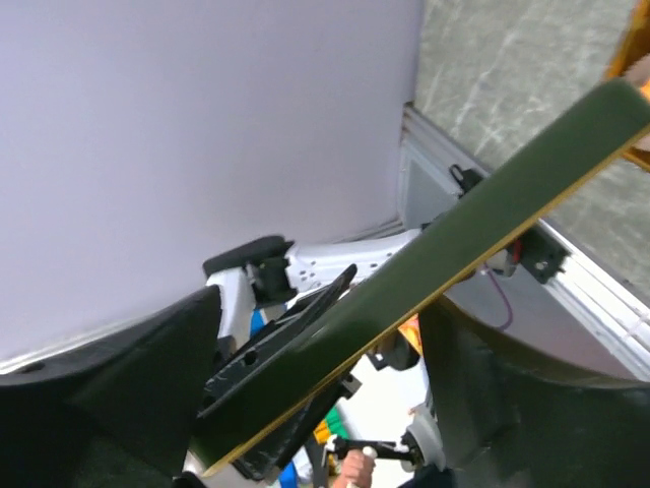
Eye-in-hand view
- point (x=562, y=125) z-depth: 3.7 in
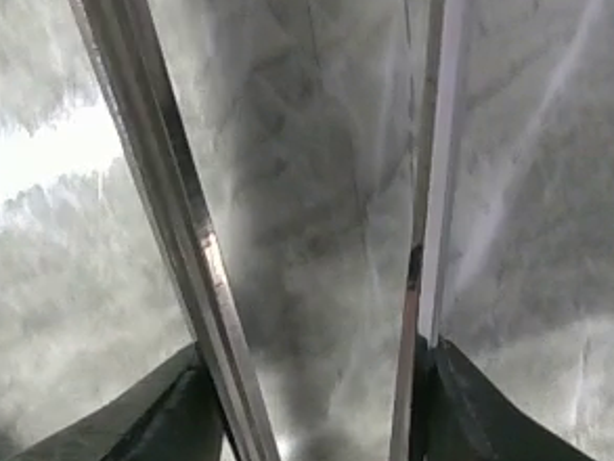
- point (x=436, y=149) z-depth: 4.9 in
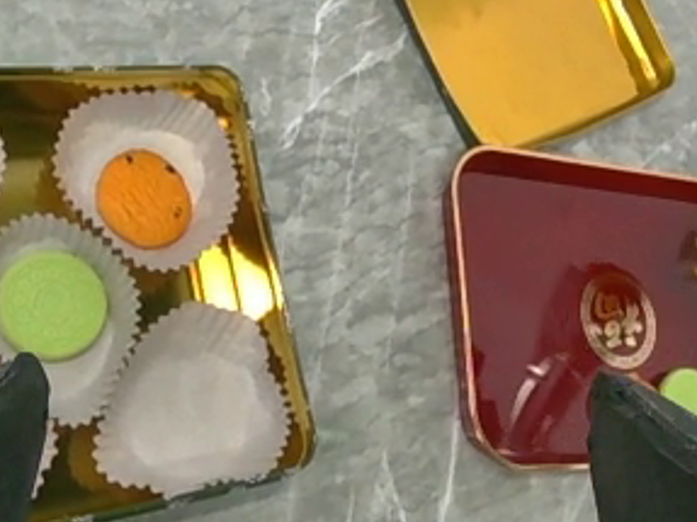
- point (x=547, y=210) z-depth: 20.7 in
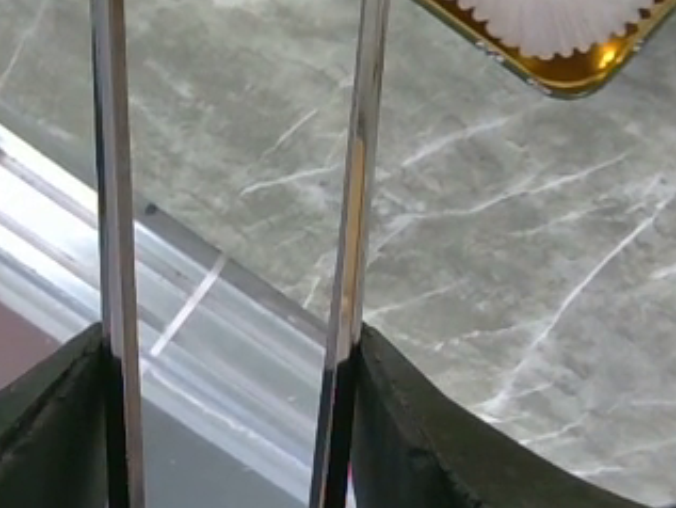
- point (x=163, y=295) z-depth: 14.4 in
